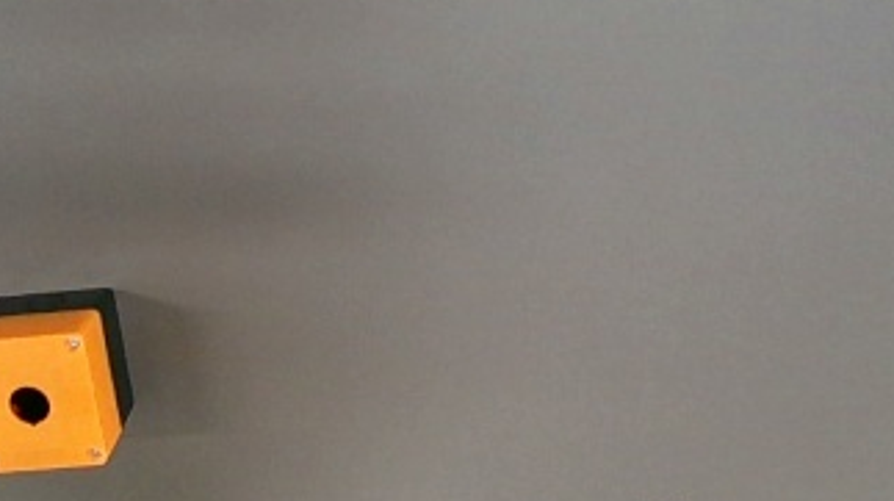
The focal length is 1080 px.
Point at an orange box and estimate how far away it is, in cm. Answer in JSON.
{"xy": [40, 369], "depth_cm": 56.3}
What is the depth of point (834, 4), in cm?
56.9
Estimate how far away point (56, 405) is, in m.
0.568
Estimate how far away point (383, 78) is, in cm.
58.4
